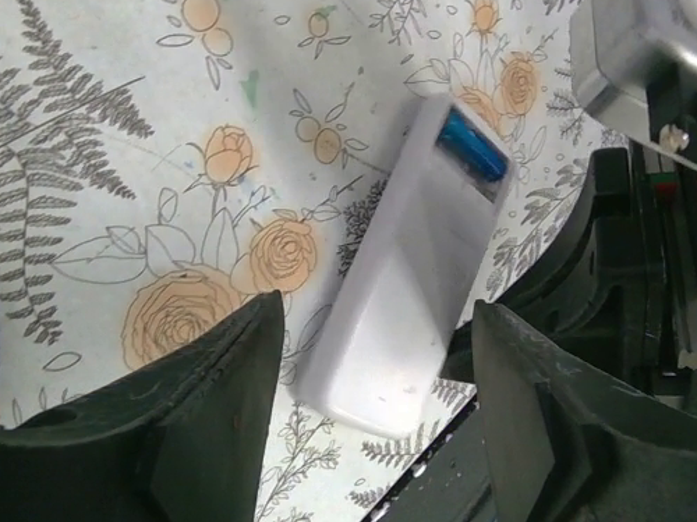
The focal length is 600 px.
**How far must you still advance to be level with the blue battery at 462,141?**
10.3 centimetres

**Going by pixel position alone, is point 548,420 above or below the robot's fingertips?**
below

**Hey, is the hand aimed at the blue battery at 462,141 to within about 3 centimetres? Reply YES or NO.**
NO

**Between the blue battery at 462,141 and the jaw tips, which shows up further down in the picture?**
the jaw tips

